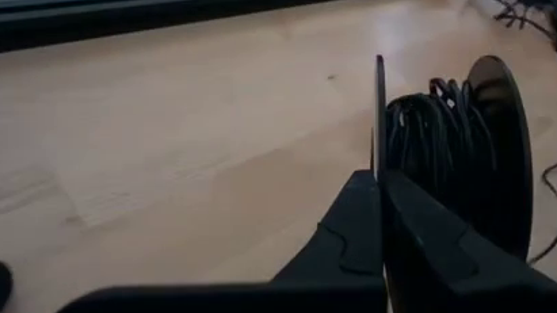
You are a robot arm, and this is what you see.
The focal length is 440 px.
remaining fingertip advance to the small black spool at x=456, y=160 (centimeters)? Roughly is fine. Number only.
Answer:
2
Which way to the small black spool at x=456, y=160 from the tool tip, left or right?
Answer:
right
